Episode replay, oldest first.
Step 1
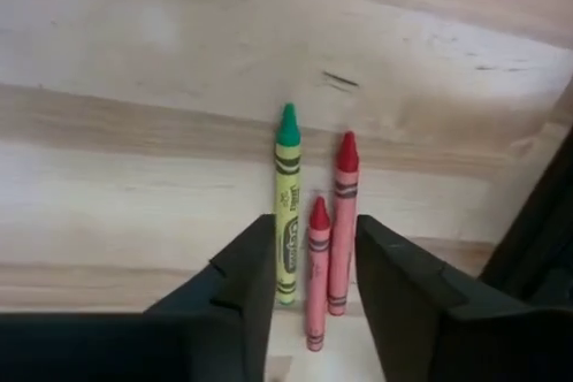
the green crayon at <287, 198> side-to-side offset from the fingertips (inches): left 0.4
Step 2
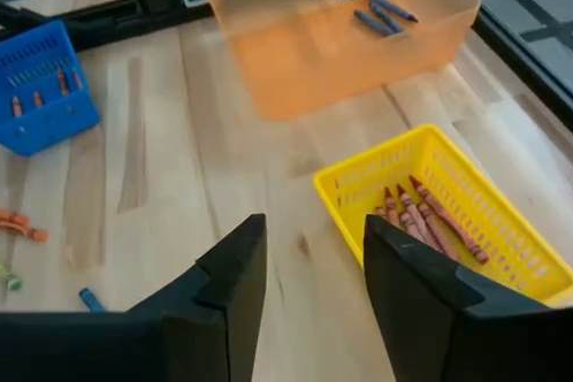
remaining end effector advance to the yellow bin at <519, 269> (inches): 5.0
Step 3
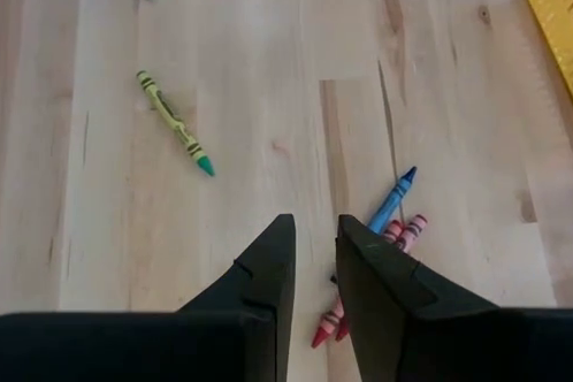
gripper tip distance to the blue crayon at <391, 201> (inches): 5.5
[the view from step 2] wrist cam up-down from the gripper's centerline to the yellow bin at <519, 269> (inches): down 4.0
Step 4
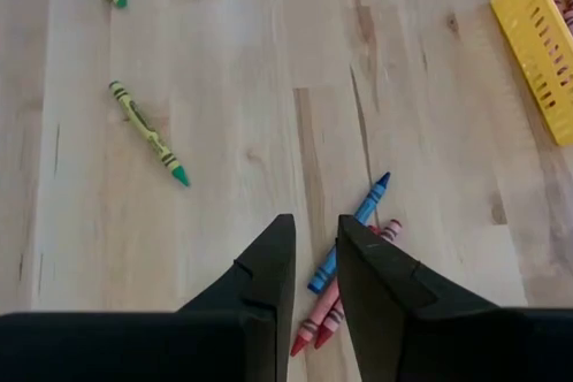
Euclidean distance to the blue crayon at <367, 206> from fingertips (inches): 5.5
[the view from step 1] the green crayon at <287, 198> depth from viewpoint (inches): 5.5
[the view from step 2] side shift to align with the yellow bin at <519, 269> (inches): right 6.1
